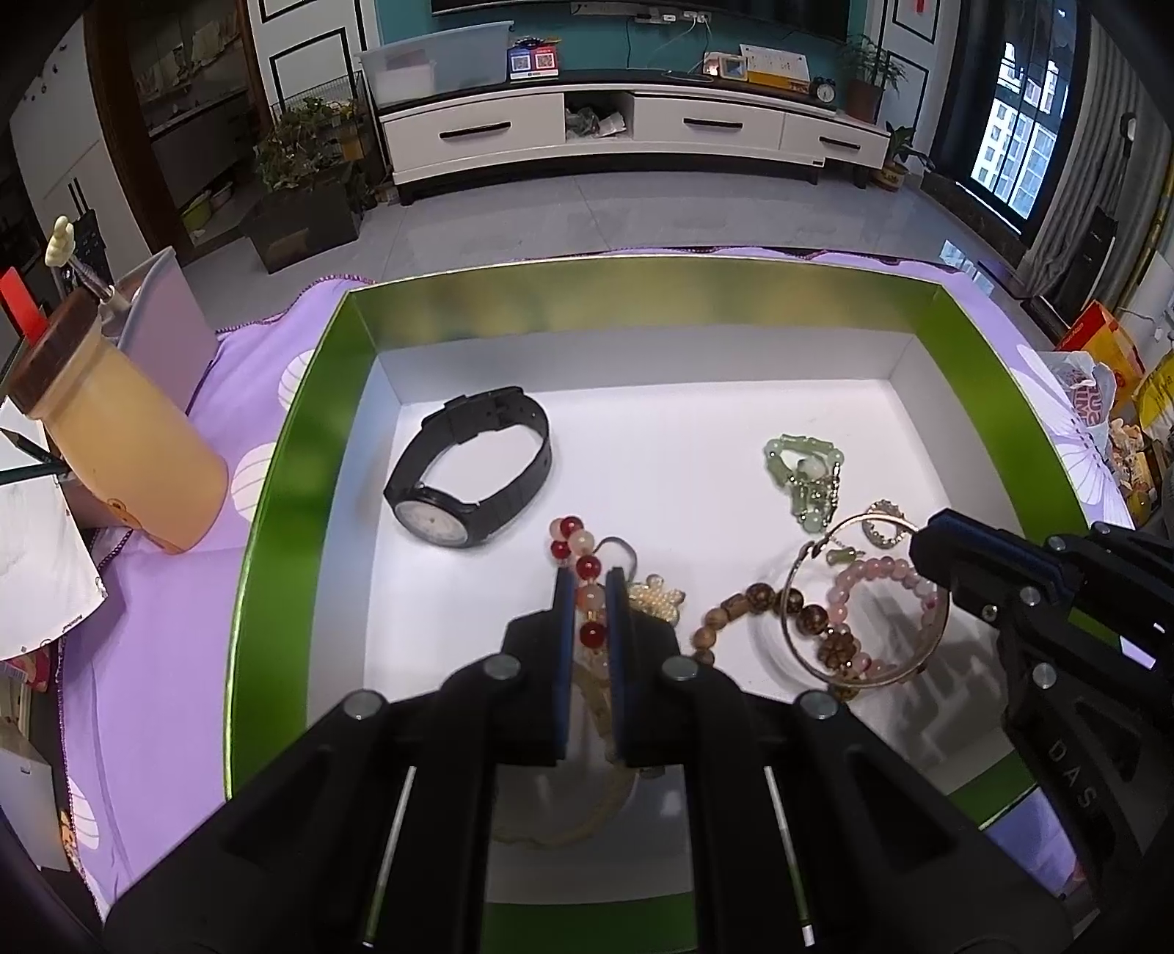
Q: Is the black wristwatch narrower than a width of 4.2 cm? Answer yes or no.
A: No.
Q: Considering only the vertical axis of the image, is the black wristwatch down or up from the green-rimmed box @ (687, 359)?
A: down
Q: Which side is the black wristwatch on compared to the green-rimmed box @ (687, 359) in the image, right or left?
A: left
